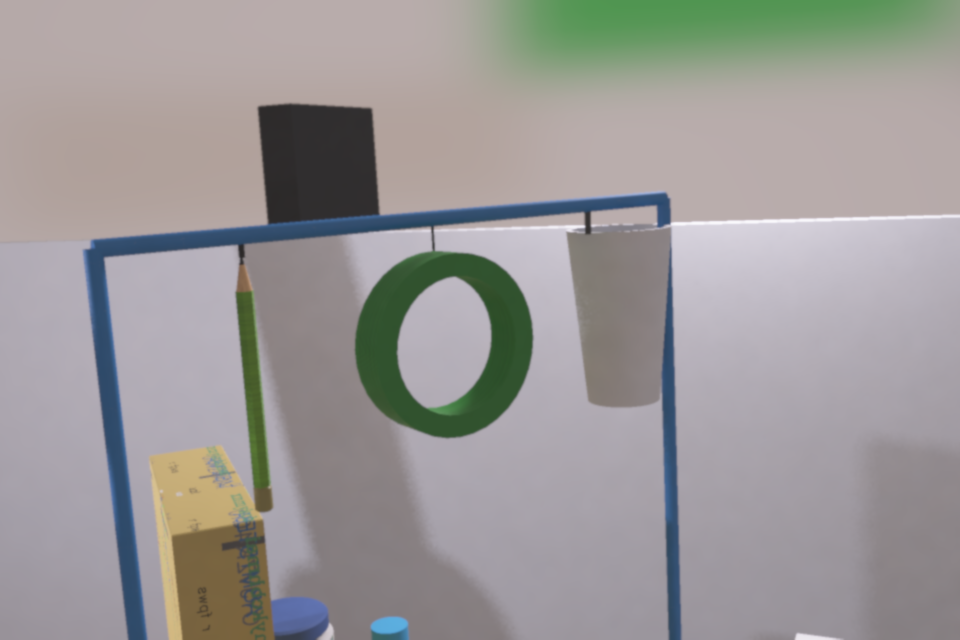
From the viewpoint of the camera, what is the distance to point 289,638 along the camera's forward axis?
2.665 feet

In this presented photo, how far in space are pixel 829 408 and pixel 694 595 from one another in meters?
0.265

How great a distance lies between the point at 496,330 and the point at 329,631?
15.41 inches

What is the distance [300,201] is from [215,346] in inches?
89.38

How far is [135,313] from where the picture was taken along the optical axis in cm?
136.8

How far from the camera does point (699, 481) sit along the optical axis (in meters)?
1.110

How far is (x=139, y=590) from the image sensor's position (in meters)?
0.487

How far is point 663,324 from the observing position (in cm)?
64.2

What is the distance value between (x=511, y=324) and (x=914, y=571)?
68.7 centimetres

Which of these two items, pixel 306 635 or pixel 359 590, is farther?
pixel 359 590

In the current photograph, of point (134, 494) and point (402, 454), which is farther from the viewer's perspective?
point (134, 494)

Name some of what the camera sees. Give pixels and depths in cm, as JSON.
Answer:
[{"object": "pencil", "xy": [253, 391], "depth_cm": 50.7}]

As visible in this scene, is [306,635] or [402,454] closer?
[306,635]

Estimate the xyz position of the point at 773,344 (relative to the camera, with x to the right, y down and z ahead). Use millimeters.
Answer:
(307, 26, 1055)

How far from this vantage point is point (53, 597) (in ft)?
4.975

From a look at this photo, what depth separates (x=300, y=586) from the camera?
1.339 m

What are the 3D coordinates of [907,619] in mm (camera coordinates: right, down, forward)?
(445, 312, 1050)

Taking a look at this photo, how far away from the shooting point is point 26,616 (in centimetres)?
154.5
